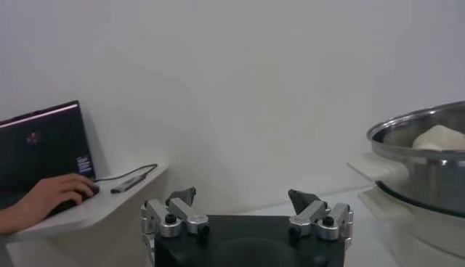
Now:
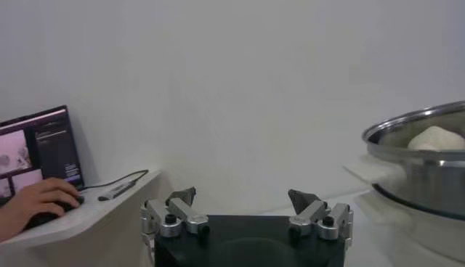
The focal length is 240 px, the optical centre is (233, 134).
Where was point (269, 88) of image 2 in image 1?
[276, 85]
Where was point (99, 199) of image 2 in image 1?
[111, 191]
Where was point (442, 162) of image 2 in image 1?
[444, 161]
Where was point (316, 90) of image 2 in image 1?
[322, 87]
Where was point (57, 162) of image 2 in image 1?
[70, 156]
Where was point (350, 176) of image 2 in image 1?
[355, 173]
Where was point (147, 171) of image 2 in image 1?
[156, 165]
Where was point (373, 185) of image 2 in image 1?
[377, 182]
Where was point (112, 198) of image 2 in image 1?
[123, 191]
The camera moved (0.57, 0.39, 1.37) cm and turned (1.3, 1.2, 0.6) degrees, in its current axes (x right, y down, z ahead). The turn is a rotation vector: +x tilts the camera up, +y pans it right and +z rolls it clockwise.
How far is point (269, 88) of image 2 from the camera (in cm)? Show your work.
In image 1: (276, 85)
Lens distortion: small
Corrected for the turn = (276, 85) rotated by (-1.3, -1.2, -0.6) degrees = (270, 90)
Shift in y = 90 - 88 = 2 px, too small to triangulate
Depth: about 65.4 cm
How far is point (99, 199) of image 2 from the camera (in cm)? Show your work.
In image 1: (111, 191)
Lens distortion: small
Corrected for the turn = (111, 191) rotated by (-1.3, -1.2, -0.6) degrees = (105, 199)
Shift in x = 105 - 99 = 6 px, too small to triangulate
Depth: about 50.8 cm
